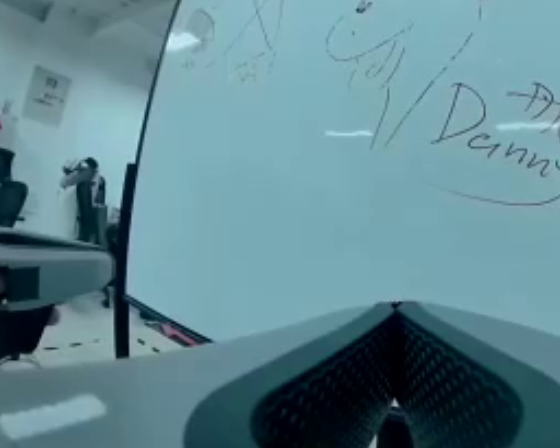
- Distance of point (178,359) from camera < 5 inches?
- yes
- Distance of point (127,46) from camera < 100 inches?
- no
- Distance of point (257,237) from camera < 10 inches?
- no
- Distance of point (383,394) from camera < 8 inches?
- yes
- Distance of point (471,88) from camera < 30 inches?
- yes
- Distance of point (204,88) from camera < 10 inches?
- no
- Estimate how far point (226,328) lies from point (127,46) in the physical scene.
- 170.5 inches
